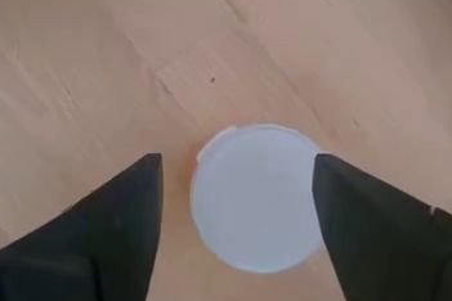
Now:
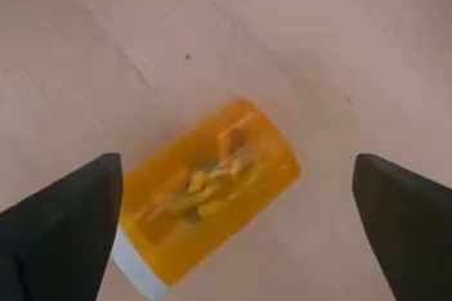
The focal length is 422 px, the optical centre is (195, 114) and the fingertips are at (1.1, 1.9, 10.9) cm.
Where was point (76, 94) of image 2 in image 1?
[110, 109]
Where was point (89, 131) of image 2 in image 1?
[121, 143]
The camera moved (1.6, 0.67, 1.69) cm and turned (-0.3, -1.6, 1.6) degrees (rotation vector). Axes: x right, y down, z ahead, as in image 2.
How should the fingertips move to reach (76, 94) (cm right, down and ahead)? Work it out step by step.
Same point in image 1: (110, 109)
Lens distortion: small
Corrected for the turn = (110, 109) rotated by (0.3, 1.6, -1.6) degrees = (122, 109)
Shift in x = 122 - 76 = 46 px
Pixels from centre = 122 - 195 = -73 px
Depth = (focal length * move right - pixels from centre * move ahead) / shift = (422 * 1.6 - (-73) * 1.69) / 46 = (675.2 - (-123.37)) / 46 = 798.57 / 46 = 17.4 cm
Right of the camera = (x - centre x) * depth / focal length = (76 - 195) * 17.4 / 422 = -4.9 cm
Down from the camera = (y - centre y) * depth / focal length = (94 - 114) * 17.4 / 422 = -0.8 cm
From the fingertips = (right, down, depth) - fingertips = (-4.9, -0.8, 17.4) - (1.1, 1.9, 10.9) = (-6.0, -2.7, 6.5) cm
Between the fingers? no
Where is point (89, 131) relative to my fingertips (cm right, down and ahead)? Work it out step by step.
Same point in image 1: (121, 143)
Lens distortion: small
Corrected for the turn = (121, 143) rotated by (0.3, 1.6, -1.6) degrees = (134, 143)
Shift in x = 134 - 89 = 45 px
Pixels from centre = 134 - 195 = -61 px
Depth = (focal length * move right - pixels from centre * move ahead) / shift = (422 * 1.6 - (-61) * 1.69) / 45 = (675.2 - (-103.09)) / 45 = 778.29 / 45 = 17.3 cm
Right of the camera = (x - centre x) * depth / focal length = (89 - 195) * 17.3 / 422 = -4.3 cm
Down from the camera = (y - centre y) * depth / focal length = (131 - 114) * 17.3 / 422 = 0.7 cm
From the fingertips = (right, down, depth) - fingertips = (-4.3, 0.7, 17.3) - (1.1, 1.9, 10.9) = (-5.4, -1.2, 6.4) cm
Between the fingers? no
